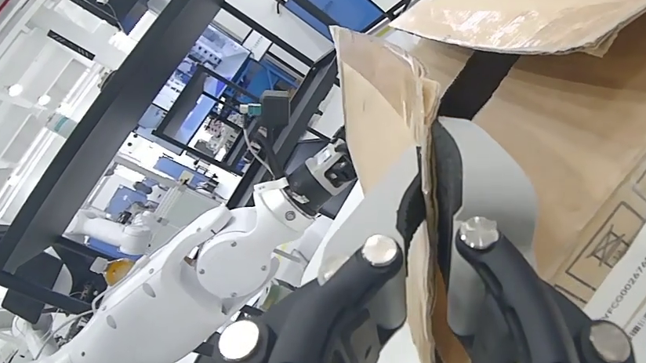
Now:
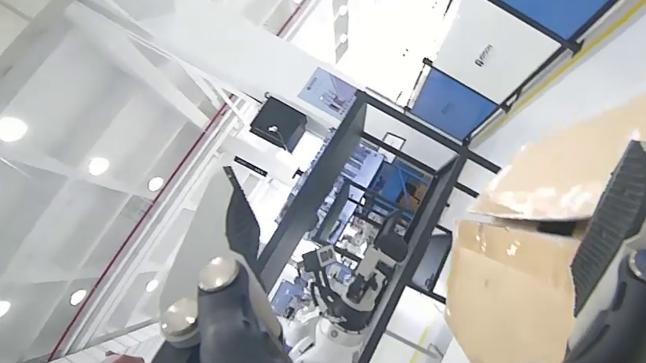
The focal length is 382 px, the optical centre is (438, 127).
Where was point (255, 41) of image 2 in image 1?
out of view
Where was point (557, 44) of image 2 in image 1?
out of view
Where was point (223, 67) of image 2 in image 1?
out of view
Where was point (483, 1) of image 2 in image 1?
out of view
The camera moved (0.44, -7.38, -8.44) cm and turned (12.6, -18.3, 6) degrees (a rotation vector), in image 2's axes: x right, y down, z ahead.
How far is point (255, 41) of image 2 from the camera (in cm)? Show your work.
Same point in image 1: out of view, so can't triangulate
Estimated depth ≈ 418.5 cm
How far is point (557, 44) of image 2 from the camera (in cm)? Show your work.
Same point in image 1: out of view, so can't triangulate
Estimated depth ≈ 305.6 cm
